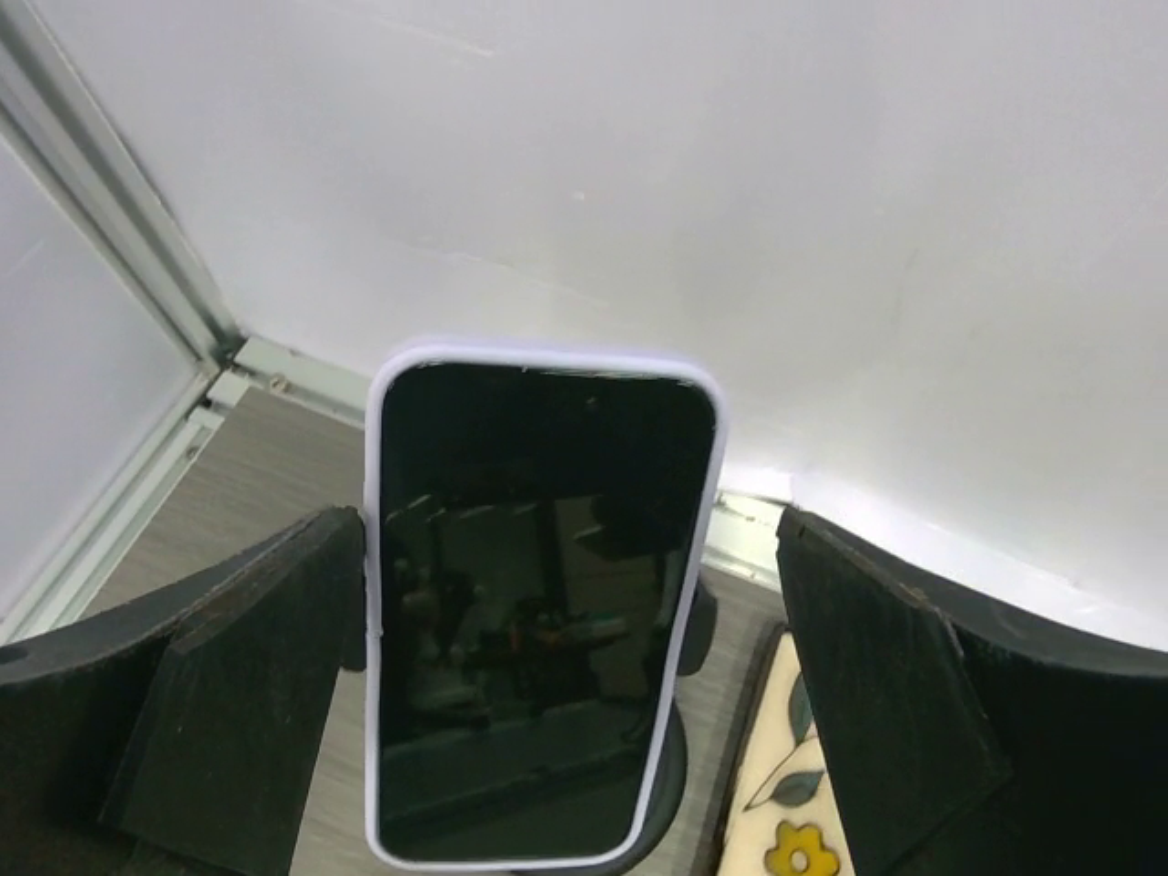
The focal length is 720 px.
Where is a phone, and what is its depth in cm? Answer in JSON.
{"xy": [537, 610], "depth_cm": 16.1}
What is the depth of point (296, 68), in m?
0.276
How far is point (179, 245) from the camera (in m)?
0.405
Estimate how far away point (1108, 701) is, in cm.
6.0
